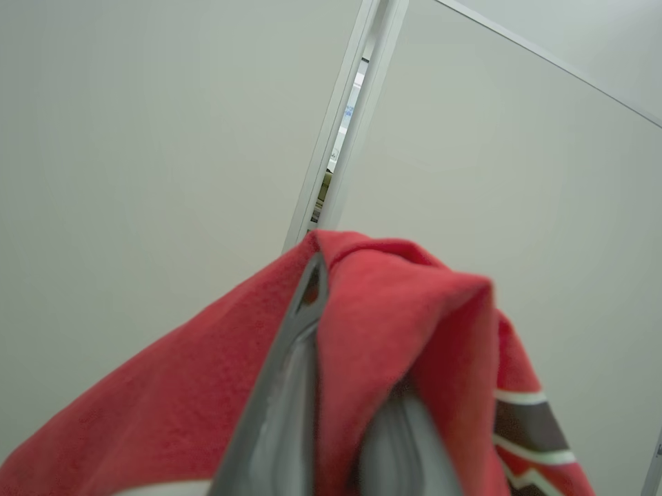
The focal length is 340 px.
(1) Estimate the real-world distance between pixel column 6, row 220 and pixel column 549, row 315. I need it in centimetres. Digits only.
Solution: 98.9
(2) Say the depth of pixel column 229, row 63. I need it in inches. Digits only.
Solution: 20.9
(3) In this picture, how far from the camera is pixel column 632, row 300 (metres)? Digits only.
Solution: 0.781
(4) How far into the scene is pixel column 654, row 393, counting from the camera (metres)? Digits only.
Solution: 0.830
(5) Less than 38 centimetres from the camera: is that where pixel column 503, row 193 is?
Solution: No
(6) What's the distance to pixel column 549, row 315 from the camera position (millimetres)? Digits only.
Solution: 725
